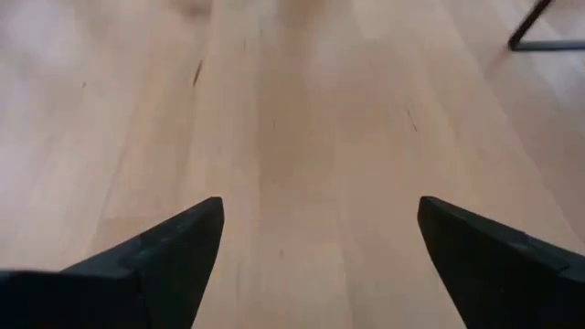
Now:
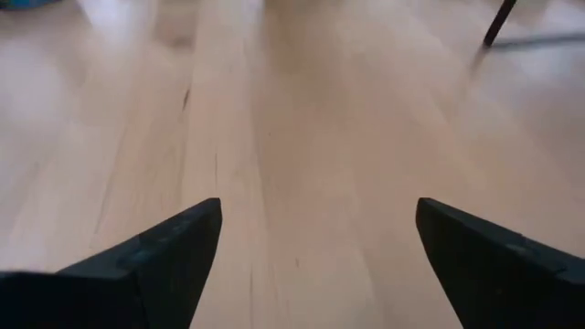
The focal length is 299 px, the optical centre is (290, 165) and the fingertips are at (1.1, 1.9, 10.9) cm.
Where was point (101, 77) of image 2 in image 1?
[117, 41]
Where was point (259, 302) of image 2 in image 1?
[242, 291]
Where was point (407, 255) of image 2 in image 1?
[387, 255]
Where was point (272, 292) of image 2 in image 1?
[256, 284]
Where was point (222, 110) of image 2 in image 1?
[230, 92]
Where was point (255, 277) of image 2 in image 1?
[242, 267]
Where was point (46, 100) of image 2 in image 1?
[65, 61]
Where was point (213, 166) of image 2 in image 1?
[216, 156]
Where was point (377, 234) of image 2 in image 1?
[362, 233]
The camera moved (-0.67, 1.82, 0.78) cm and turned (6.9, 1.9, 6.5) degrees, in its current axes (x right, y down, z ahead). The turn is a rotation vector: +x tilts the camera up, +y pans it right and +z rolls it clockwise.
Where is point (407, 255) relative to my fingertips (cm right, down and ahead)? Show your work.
Match in image 1: (387, 255)
Lens distortion: small
Without the rotation = (387, 255) rotated by (-6.9, -1.9, -6.5) degrees = (392, 283)
Parallax in y = 283 - 255 = 28 px
Pixels from centre = 283 - 165 = 118 px
Depth = (focal length * move down - pixels from centre * move ahead) / parallax = (299 * 1.82 - 118 * 0.78) / 28 = (544.18 - 92.04) / 28 = 452.14 / 28 = 16.1 cm
Right of the camera = (x - centre x) * depth / focal length = (407 - 290) * 16.1 / 299 = 6.3 cm
Down from the camera = (y - centre y) * depth / focal length = (255 - 165) * 16.1 / 299 = 4.8 cm
Offset = (right, down, depth) - fingertips = (6.3, 4.8, 16.1) - (1.1, 1.9, 10.9) = (5.2, 2.9, 5.2) cm
Between the fingers? no
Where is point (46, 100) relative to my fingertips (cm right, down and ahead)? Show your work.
Match in image 1: (65, 61)
Lens distortion: small
Without the rotation = (65, 61) rotated by (-6.9, -1.9, -6.5) degrees = (48, 124)
Parallax in y = 124 - 100 = 24 px
Pixels from centre = 124 - 165 = -41 px
Depth = (focal length * move down - pixels from centre * move ahead) / parallax = (299 * 1.82 - (-41) * 0.78) / 24 = (544.18 - (-31.98)) / 24 = 576.16 / 24 = 24.0 cm
Right of the camera ≈ -19.9 cm
Down from the camera ≈ -5.2 cm
Offset = (right, down, depth) - fingertips = (-19.9, -5.2, 24.0) - (1.1, 1.9, 10.9) = (-21.0, -7.1, 13.1) cm
Between the fingers? no
